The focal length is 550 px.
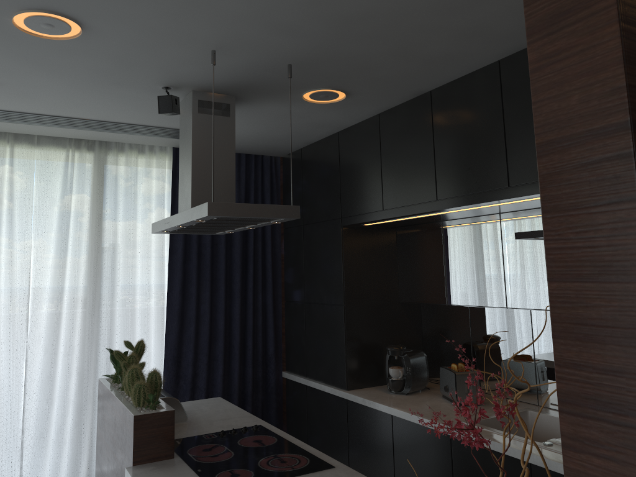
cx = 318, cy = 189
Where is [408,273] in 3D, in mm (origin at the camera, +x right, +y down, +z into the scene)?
(650, 600, 3917)

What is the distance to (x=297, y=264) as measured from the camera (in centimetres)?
439

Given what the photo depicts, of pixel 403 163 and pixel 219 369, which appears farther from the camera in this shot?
pixel 219 369

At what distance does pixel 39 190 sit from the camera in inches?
153

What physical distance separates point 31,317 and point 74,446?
0.94m

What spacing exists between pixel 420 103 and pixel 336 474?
6.48 feet

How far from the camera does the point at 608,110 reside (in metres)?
0.54

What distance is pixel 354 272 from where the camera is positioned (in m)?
3.84

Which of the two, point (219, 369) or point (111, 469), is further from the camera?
point (219, 369)

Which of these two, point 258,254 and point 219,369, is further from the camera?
point 258,254

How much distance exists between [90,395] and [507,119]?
330cm

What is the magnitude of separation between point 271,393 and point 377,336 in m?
1.18

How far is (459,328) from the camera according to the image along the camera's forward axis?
147 inches

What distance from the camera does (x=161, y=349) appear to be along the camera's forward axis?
13.4 ft

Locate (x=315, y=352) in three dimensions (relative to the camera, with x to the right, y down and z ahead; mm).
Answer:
(-21, 1209, 4070)

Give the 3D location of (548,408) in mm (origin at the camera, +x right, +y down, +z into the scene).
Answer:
(1298, 1234, 3095)

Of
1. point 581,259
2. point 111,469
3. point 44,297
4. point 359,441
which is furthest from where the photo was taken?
point 44,297

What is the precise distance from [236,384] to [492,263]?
87.9 inches

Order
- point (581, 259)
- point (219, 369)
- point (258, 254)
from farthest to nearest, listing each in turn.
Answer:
point (258, 254), point (219, 369), point (581, 259)

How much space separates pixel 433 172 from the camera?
3030mm

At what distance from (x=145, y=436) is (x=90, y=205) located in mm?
2170

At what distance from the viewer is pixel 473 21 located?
7.38 ft

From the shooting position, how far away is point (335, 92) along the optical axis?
309cm
